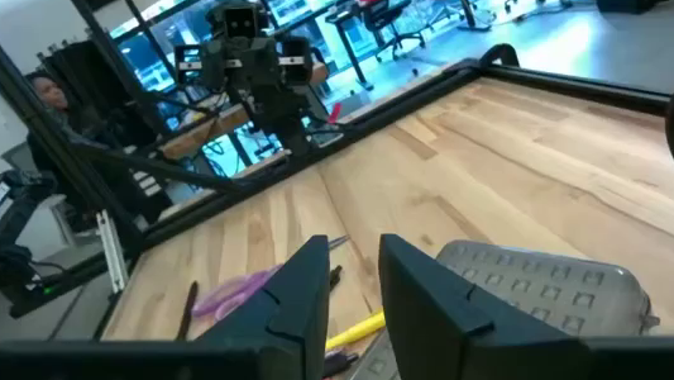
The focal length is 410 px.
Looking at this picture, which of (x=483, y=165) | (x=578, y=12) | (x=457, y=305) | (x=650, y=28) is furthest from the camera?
(x=578, y=12)

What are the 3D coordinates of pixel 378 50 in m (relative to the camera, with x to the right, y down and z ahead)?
(0.423, -1.425, 4.198)

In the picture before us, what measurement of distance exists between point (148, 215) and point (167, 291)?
272 millimetres

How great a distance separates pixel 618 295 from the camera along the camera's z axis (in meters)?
0.214

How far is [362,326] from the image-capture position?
0.360m

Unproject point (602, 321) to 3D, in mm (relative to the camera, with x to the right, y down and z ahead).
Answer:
(132, 65, 208)

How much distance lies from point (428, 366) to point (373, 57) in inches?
173.12

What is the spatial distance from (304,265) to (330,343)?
0.303 metres

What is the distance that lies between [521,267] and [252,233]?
446 millimetres

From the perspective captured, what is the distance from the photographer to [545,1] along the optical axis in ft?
13.527

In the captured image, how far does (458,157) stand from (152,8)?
3.969 metres

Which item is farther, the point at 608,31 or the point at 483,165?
the point at 608,31

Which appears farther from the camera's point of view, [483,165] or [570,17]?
[570,17]

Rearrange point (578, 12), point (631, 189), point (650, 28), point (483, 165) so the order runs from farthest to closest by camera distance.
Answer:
point (578, 12), point (650, 28), point (483, 165), point (631, 189)

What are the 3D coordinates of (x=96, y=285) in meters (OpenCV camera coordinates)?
(-0.472, 0.187, 0.785)

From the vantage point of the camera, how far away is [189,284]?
1.898 ft

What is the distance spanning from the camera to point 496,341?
0.189ft

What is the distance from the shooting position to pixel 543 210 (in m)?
0.396

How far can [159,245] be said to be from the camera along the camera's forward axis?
2.501ft

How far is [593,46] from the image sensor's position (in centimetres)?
297.7

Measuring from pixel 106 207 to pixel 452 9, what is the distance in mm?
4407

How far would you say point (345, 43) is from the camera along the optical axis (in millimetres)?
4039
